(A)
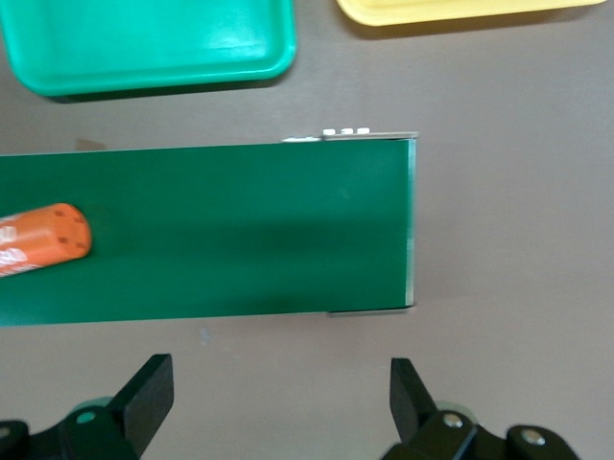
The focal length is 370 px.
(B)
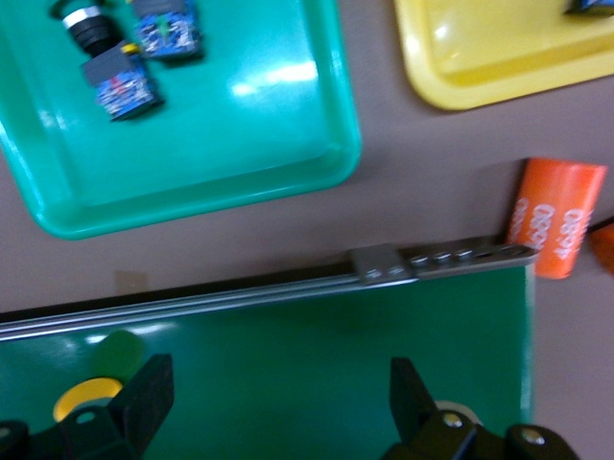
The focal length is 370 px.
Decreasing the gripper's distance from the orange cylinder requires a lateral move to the right.
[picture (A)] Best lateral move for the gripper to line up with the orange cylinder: left.
